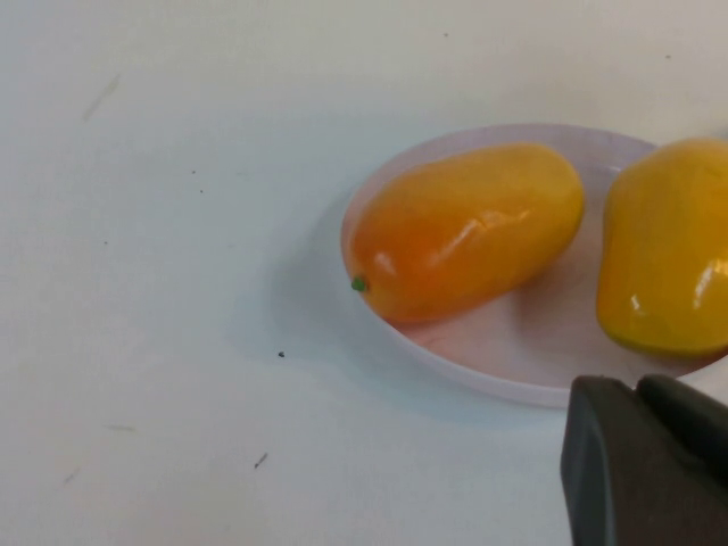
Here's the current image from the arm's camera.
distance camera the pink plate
28.4 centimeters
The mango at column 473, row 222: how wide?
6.3 centimeters
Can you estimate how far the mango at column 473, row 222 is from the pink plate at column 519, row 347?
5.8 centimeters
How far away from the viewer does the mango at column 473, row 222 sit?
26.4 centimeters
